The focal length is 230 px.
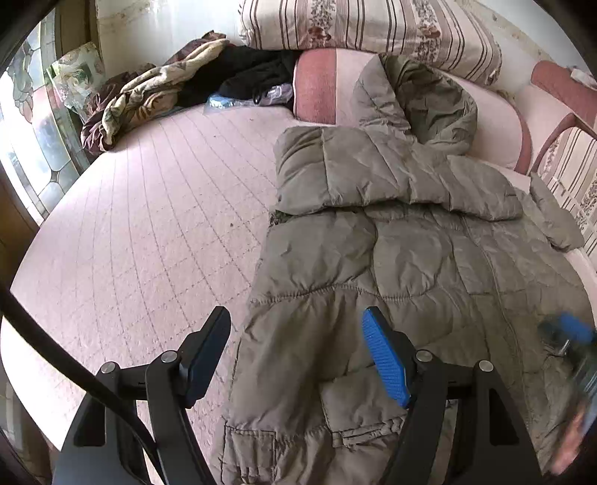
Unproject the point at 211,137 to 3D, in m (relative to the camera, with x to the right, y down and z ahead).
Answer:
(-0.177, -0.232, 0.412)

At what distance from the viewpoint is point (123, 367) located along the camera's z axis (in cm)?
14.5

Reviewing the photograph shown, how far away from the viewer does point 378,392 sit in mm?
127

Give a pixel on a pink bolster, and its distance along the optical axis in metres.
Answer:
(317, 86), 0.467 metres

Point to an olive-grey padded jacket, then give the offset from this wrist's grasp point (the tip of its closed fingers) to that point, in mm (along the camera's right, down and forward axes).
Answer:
(410,261), offset (104, -24, 61)

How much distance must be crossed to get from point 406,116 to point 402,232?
35.8 centimetres

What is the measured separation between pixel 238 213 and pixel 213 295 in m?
0.11

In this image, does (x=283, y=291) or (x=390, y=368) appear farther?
(x=283, y=291)

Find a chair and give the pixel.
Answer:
(560, 97)

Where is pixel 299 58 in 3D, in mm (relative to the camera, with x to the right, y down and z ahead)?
(6, -541, 482)

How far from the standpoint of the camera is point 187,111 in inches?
20.28

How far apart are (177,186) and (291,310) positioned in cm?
27.6

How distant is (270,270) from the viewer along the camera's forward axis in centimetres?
17.7

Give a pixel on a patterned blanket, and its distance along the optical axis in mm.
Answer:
[141, 97], 438 mm

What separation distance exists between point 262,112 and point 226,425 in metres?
0.60

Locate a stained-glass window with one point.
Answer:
(33,123)

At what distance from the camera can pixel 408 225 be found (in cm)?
22.2

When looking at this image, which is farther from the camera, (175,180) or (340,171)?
(175,180)

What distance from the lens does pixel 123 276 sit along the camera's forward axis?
20.8 cm

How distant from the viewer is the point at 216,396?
0.14 m

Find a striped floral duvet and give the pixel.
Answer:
(373,26)

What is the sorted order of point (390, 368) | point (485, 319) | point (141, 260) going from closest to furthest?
point (390, 368)
point (485, 319)
point (141, 260)

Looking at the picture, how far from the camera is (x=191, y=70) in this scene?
1.497ft
